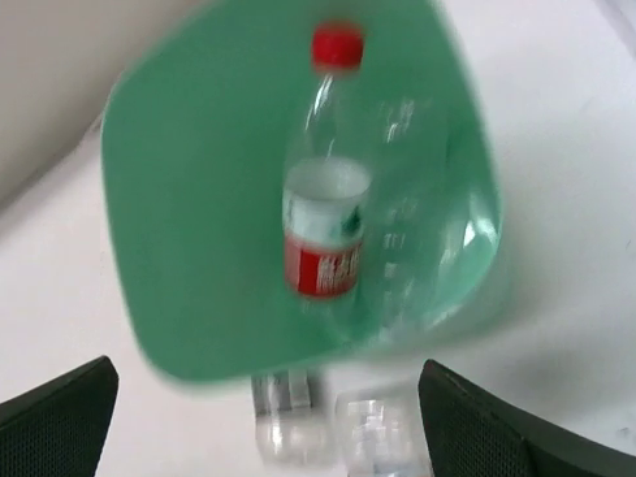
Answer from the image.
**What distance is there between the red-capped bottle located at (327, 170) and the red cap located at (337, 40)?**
8.4 centimeters

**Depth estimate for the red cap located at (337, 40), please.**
29.8 centimeters

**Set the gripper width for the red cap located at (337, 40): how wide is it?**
3.1 centimeters

